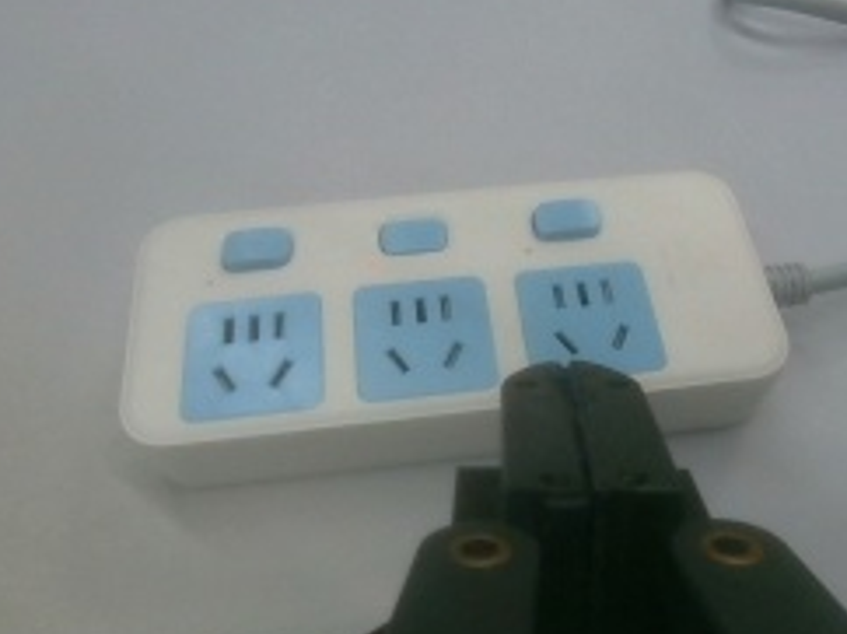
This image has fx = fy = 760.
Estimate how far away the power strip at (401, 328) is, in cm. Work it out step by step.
True size ~ 16.6 cm
Opposite edges: (126, 359), (769, 289)
Apparent size = sqrt((769 - 126)**2 + (359 - 289)**2) = 647 px
Distance = focal length * true size / apparent size = 760 * 16.6 / 647 = 19.5 cm
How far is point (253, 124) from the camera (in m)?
0.27
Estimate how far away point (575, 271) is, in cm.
20.3
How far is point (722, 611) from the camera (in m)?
0.06
